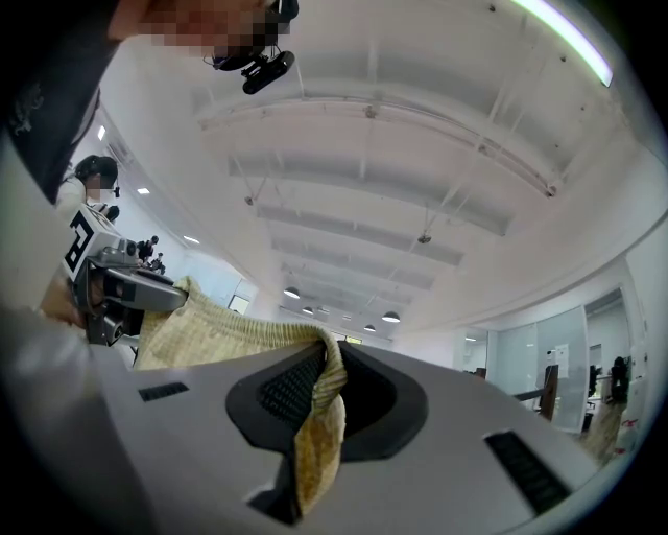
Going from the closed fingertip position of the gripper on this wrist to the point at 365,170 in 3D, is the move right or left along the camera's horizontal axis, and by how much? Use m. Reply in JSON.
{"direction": "right", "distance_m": 0.541}

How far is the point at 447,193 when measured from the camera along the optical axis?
2.18 meters

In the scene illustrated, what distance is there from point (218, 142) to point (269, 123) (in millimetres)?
1394

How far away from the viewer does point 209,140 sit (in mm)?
2167

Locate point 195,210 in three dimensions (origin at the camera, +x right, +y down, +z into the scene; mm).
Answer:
(-2929, -1142, 2607)

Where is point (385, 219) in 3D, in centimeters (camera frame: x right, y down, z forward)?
(112.4, -96.5, 325.4)

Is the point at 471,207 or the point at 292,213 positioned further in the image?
the point at 292,213

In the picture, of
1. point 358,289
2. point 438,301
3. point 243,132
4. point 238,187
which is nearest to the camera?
point 243,132

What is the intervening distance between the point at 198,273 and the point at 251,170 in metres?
5.77

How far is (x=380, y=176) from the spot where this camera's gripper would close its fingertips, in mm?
2843

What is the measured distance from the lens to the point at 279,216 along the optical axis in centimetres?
411.5

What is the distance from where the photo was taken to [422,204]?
239.7 centimetres

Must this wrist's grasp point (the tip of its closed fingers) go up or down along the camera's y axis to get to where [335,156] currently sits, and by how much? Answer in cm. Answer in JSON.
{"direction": "up", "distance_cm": 182.8}

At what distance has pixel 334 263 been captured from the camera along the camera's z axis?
515.2 cm

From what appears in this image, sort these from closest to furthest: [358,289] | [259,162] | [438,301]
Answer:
1. [259,162]
2. [438,301]
3. [358,289]

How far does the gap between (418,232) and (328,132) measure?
2.68m

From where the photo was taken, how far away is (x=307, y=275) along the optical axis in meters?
6.37

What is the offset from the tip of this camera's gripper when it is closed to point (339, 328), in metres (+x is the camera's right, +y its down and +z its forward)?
(0.299, 3.141, 7.379)

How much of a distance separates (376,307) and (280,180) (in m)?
6.15

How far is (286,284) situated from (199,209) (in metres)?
5.33

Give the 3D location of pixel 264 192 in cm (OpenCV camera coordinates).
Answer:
(-170.6, -176.5, 350.3)

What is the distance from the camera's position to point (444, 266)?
391.0cm

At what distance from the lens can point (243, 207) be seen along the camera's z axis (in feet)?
12.55

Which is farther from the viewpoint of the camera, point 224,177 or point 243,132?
point 224,177

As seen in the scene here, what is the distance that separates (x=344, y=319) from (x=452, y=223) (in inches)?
250.97

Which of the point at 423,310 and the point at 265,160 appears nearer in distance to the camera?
the point at 265,160

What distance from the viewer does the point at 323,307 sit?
761.2 centimetres
